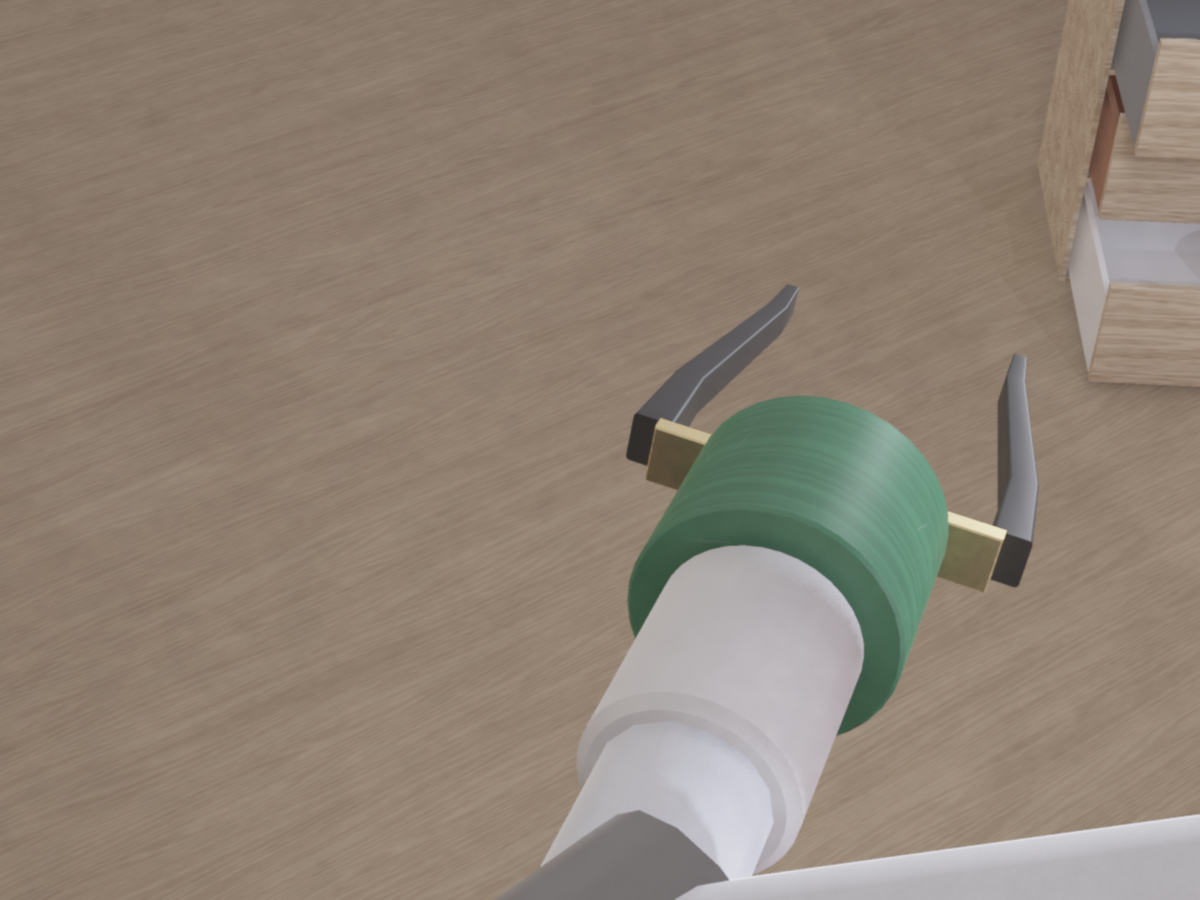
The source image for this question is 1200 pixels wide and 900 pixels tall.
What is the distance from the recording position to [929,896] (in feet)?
1.22

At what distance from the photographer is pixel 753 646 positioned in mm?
471

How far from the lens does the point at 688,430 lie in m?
0.58

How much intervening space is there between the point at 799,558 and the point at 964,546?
7.6 cm

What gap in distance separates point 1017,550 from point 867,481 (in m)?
0.07

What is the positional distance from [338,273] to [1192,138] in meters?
1.11

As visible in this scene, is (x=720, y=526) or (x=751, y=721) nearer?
(x=751, y=721)

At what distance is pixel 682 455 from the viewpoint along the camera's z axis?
0.58m

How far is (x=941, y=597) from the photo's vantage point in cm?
220.8

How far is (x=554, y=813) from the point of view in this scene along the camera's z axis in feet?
6.50

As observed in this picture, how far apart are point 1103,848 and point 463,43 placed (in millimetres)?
2828

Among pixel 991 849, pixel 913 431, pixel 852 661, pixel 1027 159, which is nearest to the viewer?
pixel 991 849

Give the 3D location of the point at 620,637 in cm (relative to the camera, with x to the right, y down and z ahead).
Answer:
(2.3, 20.7, 215.8)

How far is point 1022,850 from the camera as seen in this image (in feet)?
1.22

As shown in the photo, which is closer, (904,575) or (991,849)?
(991,849)

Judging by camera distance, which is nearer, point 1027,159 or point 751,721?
point 751,721

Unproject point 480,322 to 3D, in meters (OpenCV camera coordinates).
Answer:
(-0.157, -0.167, 2.565)

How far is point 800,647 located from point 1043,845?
0.378ft

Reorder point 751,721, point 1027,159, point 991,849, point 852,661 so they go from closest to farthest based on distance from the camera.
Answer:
point 991,849 → point 751,721 → point 852,661 → point 1027,159

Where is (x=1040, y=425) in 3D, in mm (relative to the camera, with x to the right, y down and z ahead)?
(547, -30, 2427)

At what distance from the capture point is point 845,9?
317.4 cm

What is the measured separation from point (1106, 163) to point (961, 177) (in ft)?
1.31

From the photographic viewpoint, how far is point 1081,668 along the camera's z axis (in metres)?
2.13
